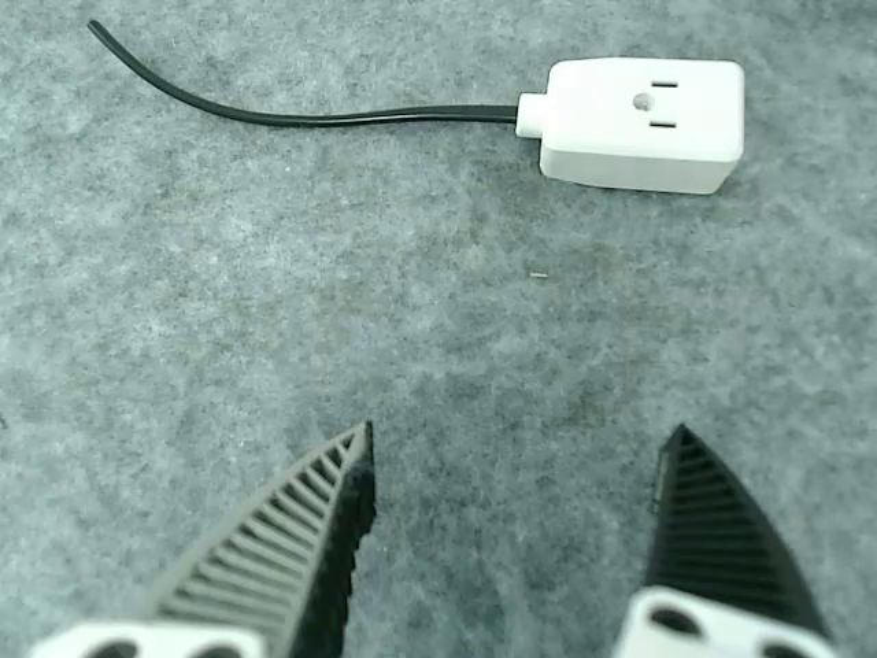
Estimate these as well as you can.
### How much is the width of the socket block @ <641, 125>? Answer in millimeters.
Around 33 mm.

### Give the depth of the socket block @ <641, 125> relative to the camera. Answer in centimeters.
Around 15.6 cm.

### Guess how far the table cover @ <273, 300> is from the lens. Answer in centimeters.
Around 16.4 cm.

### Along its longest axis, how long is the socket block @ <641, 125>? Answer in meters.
Around 0.056 m.

